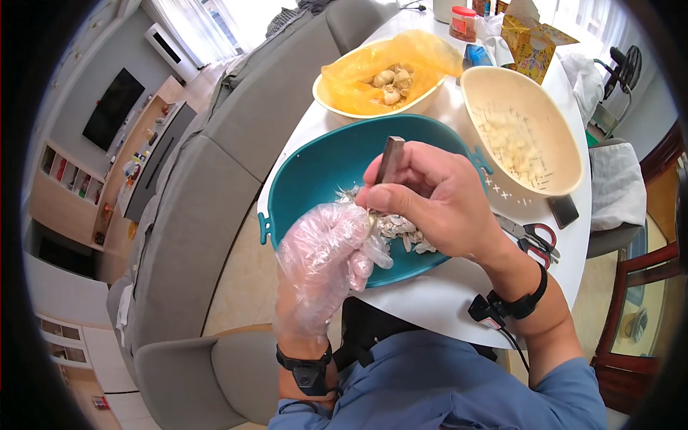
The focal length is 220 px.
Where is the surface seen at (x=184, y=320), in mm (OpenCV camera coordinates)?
(-1099, 652, 968)

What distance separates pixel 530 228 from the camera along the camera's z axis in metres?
0.319

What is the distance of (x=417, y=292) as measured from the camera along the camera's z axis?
338mm

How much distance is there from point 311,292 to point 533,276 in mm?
242

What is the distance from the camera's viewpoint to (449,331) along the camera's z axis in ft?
1.016

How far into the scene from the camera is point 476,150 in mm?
282

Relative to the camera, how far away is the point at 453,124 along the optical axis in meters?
0.424

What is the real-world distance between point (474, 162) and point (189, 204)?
117.0 centimetres

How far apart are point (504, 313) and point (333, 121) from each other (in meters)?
0.509

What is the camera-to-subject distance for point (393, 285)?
0.354 m

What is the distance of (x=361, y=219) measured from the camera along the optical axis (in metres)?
0.188

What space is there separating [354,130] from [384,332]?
47.2 cm

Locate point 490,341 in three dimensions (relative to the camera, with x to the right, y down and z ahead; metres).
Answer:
(0.228, 0.211, 0.283)

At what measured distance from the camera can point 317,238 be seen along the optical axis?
0.648ft

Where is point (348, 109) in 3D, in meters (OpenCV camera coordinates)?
(-0.015, -0.197, 0.367)

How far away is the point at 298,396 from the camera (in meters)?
0.253

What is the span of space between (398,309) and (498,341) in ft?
0.641

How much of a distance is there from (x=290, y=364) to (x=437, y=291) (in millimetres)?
249
